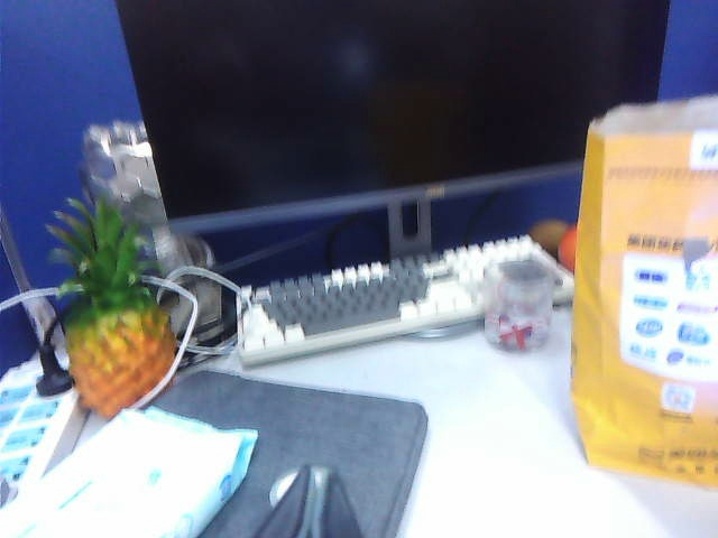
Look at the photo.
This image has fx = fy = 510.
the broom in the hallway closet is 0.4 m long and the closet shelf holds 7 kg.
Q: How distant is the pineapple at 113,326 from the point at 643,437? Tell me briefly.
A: Approximately 47 centimetres.
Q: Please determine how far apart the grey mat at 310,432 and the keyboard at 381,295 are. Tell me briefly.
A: It's about 24 centimetres.
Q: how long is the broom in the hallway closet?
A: 0.4 m
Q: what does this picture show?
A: it's a slightly blurry view of a white desk with various items on it in front of a blue backdrop.
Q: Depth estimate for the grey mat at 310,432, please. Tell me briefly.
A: Depth: 45 centimetres.
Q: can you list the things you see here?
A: a monitor, a keyboard, a pineapple, a dark grey mat, a white and light blue packet, a clear cup, a yellow paper bag, and some white cables.
